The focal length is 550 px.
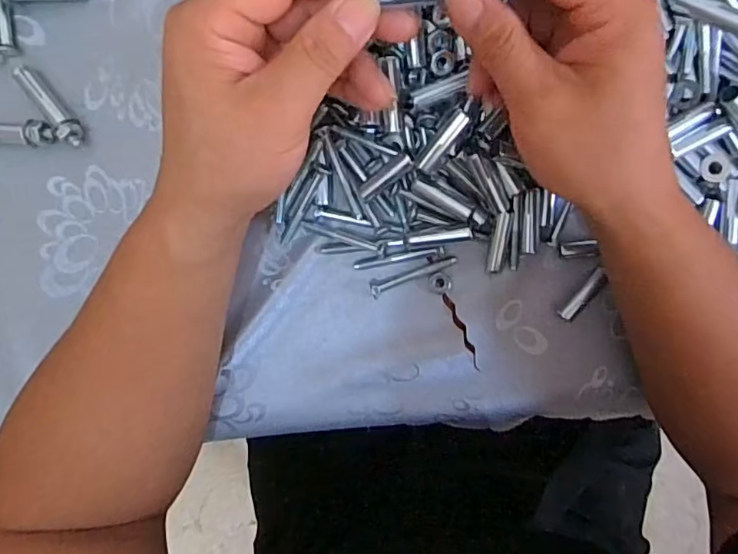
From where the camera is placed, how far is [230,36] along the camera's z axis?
0.224 m

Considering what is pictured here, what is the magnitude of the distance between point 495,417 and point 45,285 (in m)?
0.296

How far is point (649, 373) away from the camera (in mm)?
310

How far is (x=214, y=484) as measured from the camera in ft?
3.878

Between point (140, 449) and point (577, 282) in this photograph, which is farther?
point (577, 282)

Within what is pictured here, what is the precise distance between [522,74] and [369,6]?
0.231ft

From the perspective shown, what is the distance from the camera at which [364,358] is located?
1.152ft

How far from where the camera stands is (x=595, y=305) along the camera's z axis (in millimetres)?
334

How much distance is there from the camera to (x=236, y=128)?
228 mm

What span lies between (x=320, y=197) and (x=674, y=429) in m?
0.256

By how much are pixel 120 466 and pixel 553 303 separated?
0.261 meters

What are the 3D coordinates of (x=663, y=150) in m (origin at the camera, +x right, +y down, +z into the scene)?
(0.130, -0.056, 0.233)

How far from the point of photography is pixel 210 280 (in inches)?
11.25

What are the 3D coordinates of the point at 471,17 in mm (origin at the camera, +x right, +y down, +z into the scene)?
(44, -110, 231)

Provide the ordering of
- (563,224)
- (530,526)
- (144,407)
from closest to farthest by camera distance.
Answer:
(144,407), (563,224), (530,526)

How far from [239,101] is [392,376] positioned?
0.195m

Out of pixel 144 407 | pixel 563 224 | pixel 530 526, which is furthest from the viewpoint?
pixel 530 526

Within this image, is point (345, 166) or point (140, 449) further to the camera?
point (345, 166)

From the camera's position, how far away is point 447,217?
329mm

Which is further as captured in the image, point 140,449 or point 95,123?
point 95,123

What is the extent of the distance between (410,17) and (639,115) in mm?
108

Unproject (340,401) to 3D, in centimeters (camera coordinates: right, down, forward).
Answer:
(-1.7, 8.0, 35.5)

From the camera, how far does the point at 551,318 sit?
0.338 m
